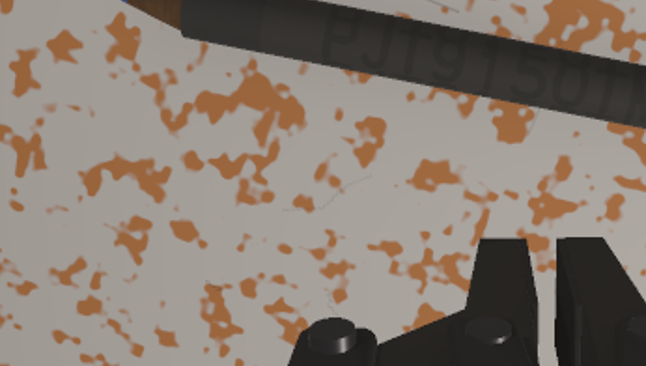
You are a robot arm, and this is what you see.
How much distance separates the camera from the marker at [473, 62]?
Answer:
Looks like 16.8 centimetres.
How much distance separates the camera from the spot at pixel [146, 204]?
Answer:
Looks like 20.5 centimetres.
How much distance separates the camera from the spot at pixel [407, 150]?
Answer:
Looks like 19.0 centimetres.
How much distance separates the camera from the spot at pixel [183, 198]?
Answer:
Looks like 20.3 centimetres.
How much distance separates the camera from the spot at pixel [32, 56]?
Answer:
Looks like 19.8 centimetres.
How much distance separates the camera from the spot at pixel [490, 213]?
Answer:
Looks like 19.2 centimetres.
